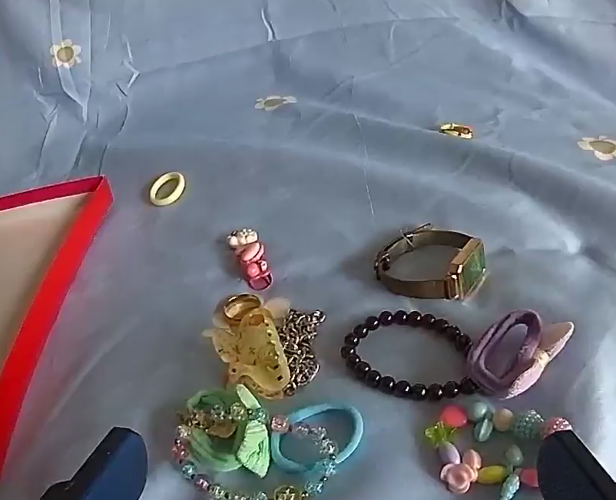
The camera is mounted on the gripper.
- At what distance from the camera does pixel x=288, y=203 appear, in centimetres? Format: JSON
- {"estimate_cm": 35.2}
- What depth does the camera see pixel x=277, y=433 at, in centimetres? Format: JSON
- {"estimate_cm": 19.6}
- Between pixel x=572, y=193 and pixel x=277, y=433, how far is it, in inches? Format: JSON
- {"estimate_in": 9.8}
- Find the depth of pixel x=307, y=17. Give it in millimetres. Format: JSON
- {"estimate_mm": 545}
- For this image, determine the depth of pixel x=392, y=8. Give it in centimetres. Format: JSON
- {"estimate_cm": 52.3}
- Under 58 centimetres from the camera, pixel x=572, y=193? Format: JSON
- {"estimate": true}
